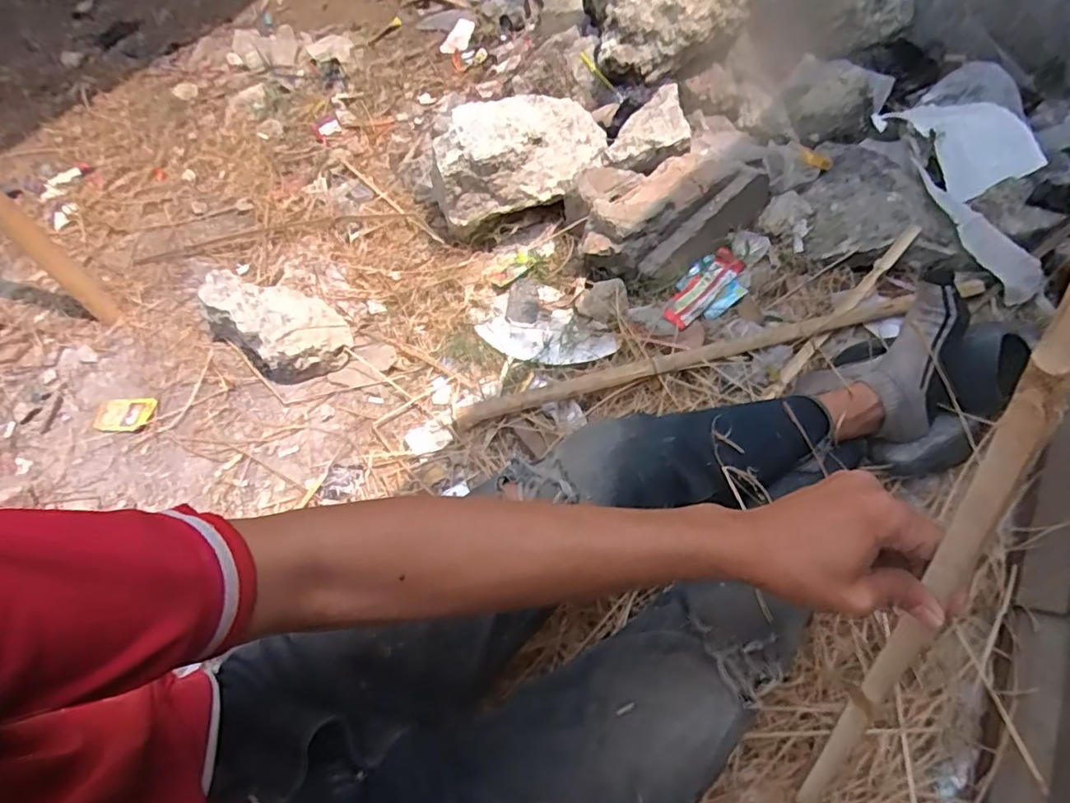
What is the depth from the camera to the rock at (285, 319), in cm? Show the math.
Opposite edges: (197, 290), (353, 344)
Real size across the line of sight ≈ 31.4 cm
Size in pixels = √((353 − 197)² + (344 − 290)²) = 165 px
Focal length ≈ 580 px
Distance from the camera = focal length × real size / size in pixels = 580 × 31.4 / 165 = 110.4 cm
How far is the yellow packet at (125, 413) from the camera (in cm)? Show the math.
Opposite edges: (97, 414), (154, 414)
Real size across the line of sight ≈ 10.4 cm
Size in pixels = 154 − 97 = 57 px
Distance from the camera = focal length × real size / size in pixels = 580 × 10.4 / 57 = 105.8 cm
